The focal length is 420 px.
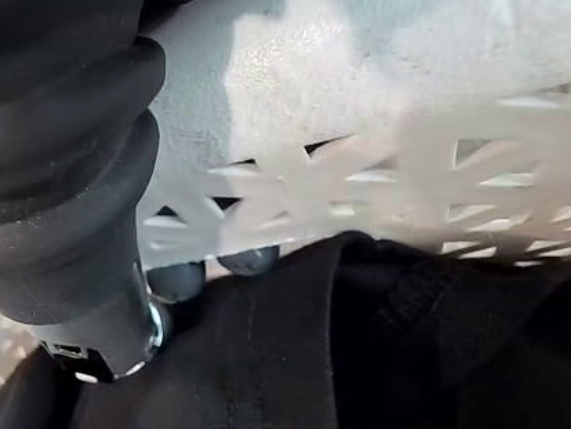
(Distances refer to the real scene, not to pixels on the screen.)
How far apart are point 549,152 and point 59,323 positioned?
3.86 inches

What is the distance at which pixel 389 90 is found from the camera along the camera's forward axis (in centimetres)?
7.3

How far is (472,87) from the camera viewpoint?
0.074 m

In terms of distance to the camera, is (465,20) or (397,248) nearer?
(465,20)

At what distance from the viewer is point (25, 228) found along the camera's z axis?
54 millimetres

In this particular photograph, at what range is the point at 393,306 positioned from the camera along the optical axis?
4.31 inches

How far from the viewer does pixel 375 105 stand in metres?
0.074

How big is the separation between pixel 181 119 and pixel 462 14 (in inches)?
1.89

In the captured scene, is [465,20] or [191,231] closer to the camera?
[465,20]

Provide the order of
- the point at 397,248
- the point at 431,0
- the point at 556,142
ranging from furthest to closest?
the point at 397,248 > the point at 556,142 > the point at 431,0

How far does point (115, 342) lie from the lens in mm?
84

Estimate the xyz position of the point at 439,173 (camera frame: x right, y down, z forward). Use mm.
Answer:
(30, -8, 89)

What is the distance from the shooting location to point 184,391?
8.9cm

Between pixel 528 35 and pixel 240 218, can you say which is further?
pixel 240 218

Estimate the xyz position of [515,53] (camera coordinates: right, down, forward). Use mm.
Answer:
(36, -26, 72)

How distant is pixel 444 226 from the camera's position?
4.27 inches

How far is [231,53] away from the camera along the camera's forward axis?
68 mm

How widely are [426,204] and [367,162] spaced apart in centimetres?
2.2

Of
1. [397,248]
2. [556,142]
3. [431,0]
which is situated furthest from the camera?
[397,248]

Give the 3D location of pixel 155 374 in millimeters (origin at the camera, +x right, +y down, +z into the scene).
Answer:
(-30, 37, 94)

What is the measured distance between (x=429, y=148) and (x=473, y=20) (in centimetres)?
2.3
